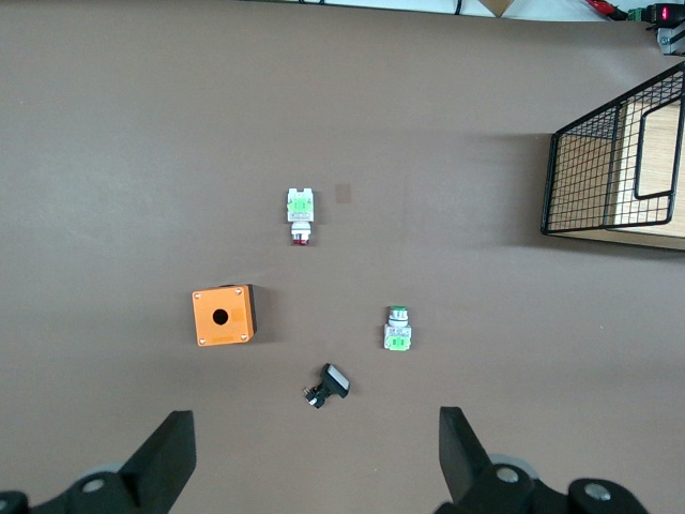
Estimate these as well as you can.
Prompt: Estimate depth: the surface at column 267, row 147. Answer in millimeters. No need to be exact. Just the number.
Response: 626

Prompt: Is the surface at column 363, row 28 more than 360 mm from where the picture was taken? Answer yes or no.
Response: yes

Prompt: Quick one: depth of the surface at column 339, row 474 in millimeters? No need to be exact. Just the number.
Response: 646

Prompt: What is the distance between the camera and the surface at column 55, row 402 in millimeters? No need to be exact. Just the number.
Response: 633

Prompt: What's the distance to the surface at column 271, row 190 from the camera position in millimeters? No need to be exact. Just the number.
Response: 629

